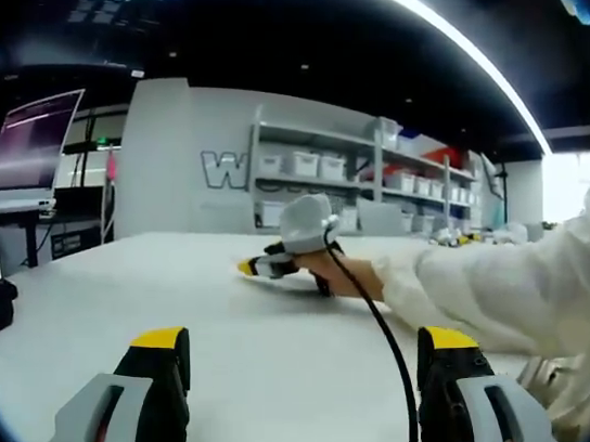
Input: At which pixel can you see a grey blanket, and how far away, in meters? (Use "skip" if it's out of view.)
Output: skip
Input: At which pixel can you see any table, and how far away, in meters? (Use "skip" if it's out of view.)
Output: (115, 297), 0.23 meters
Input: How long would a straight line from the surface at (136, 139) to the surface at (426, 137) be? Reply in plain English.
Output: The estimated distance from the surface at (426, 137) to the surface at (136, 139) is 4.95 meters.
